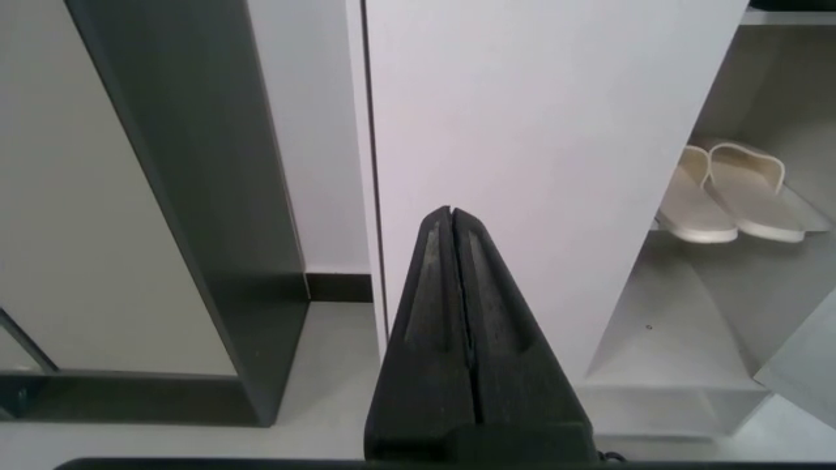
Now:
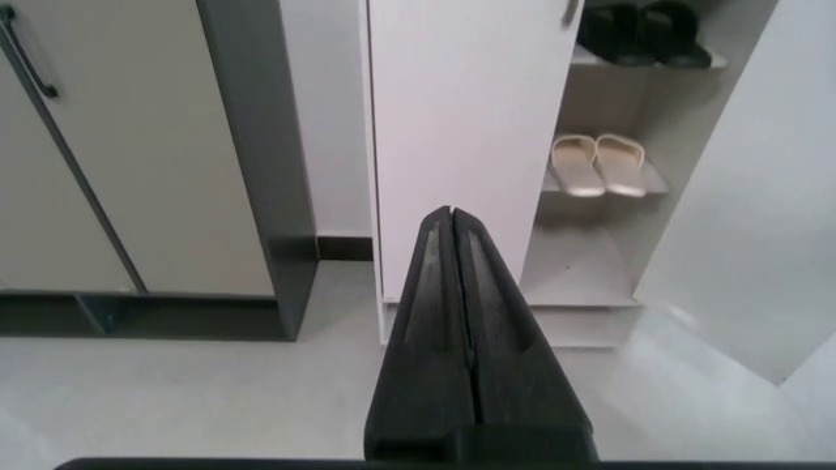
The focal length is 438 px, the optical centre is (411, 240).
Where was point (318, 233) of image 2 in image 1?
[307, 269]
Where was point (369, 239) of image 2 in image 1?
[367, 276]
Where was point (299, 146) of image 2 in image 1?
[274, 161]
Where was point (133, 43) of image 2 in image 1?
out of view
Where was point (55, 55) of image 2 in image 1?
out of view
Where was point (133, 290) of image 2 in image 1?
[37, 368]
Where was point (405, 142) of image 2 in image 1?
[424, 165]
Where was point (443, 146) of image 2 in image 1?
[488, 171]
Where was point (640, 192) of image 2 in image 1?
[795, 234]
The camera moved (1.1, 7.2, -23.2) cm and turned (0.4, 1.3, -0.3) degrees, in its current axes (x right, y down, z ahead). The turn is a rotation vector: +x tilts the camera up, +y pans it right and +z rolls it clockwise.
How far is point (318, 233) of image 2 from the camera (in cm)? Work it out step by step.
In image 1: (307, 269)
Lens distortion: small
Corrected for the turn = (307, 269) rotated by (-0.4, -1.3, 0.3) degrees = (296, 272)
Shift in y = 272 - 233 = 39 px
Pixels from centre = 272 - 240 = 32 px
Depth = (focal length * move down - pixels from centre * move ahead) / shift = (438 * 7.2 - 32 * (-23.2)) / 39 = (3153.6 - (-742.4)) / 39 = 3896 / 39 = 99.9 cm
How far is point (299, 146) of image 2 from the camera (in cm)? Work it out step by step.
In image 1: (274, 161)
Lens distortion: small
Corrected for the turn = (274, 161) rotated by (-0.4, -1.3, 0.3) degrees = (264, 163)
Shift in x = 264 - 299 = -35 px
Pixels from centre = 264 - 411 = -147 px
Depth = (focal length * move right - pixels from centre * move ahead) / shift = (438 * 1.1 - (-147) * (-23.2)) / (-35) = (481.8 - 3410.4) / (-35) = -2928.6 / (-35) = 83.7 cm
